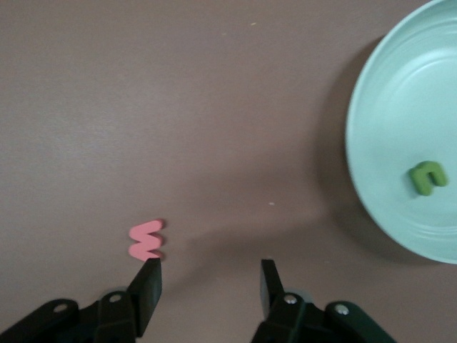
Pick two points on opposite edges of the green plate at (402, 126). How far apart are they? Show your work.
True size ≈ 15.8 cm
Edges: (401, 21), (401, 244)
Size in the image = 244 - 21 = 223 px
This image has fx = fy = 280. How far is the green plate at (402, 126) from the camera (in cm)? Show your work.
Distance from the camera = focal length · true size / size in the image = 280 · 15.8 / 223 = 19.8 cm
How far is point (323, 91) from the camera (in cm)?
21.6
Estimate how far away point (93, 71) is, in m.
0.209
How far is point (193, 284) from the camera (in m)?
0.227
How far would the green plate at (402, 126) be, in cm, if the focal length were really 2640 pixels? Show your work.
Distance from the camera = focal length · true size / size in the image = 2640 · 15.8 / 223 = 187.0 cm
